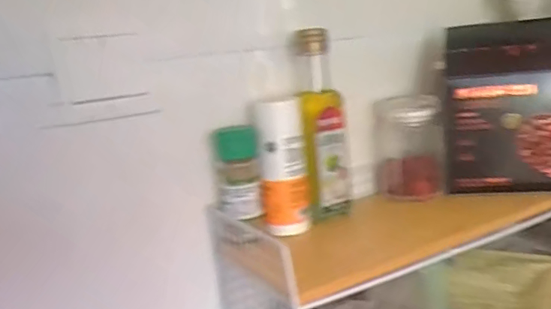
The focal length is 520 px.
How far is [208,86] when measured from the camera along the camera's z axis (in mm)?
567

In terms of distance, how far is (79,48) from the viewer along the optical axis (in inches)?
16.56

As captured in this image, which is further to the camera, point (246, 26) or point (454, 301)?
point (246, 26)

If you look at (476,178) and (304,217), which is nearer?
(304,217)

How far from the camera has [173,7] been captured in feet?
1.676

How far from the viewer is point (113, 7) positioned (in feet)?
1.457

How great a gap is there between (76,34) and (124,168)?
127 mm

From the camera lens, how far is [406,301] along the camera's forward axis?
447 mm

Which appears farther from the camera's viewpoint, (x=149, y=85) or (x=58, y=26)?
(x=149, y=85)

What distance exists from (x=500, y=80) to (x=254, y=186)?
0.912ft

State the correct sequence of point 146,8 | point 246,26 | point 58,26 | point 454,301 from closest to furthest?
1. point 58,26
2. point 146,8
3. point 454,301
4. point 246,26

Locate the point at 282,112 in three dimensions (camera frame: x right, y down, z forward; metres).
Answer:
(0.007, -0.041, 0.502)

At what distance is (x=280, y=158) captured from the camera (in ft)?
1.586

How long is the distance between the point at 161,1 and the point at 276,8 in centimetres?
18.4

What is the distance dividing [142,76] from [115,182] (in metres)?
0.103

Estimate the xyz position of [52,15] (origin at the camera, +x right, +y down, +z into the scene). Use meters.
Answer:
(-0.163, -0.102, 0.383)

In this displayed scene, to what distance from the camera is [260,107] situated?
501 mm

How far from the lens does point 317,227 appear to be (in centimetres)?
51.5

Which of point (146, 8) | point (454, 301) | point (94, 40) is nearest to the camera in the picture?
point (94, 40)

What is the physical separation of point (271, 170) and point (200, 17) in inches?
7.32

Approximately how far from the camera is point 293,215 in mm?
500

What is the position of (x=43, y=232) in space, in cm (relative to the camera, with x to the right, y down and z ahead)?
(-19.2, 6.5, 43.1)

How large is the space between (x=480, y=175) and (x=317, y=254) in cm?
21.3
